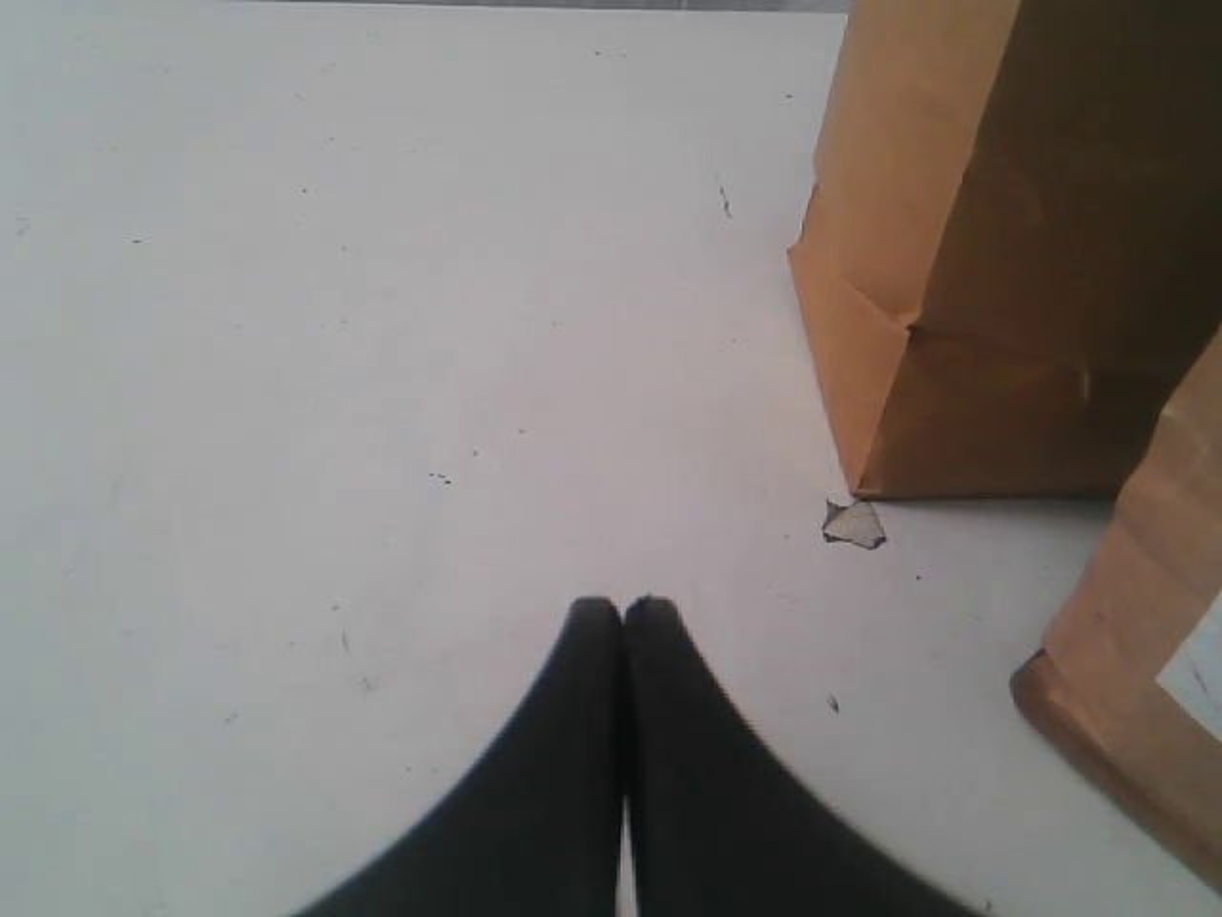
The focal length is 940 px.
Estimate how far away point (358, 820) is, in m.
0.235
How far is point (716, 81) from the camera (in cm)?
57.9
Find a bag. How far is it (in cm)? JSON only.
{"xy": [1003, 251], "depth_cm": 25.5}
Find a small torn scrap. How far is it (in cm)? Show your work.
Pixel: (854, 526)
Opposite edges: (825, 517), (883, 528)
Size in the image = √((883 - 825)² + (528 - 517)²) = 59 px
Real size ≈ 1.9 cm
Distance = focal length × real size / size in the image = 940 × 1.9 / 59 = 30.3 cm
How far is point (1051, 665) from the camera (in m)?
0.253
